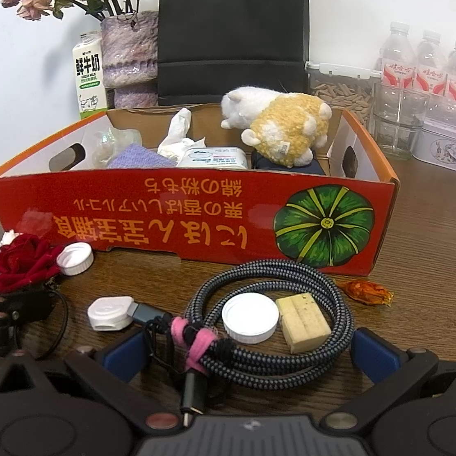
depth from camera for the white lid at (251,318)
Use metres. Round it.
0.16
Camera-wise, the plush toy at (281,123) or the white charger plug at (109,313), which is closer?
white charger plug
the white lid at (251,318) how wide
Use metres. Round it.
0.03
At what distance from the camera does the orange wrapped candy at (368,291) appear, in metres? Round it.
0.17
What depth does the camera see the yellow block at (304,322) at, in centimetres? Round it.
16
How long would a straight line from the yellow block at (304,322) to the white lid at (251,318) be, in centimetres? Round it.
3
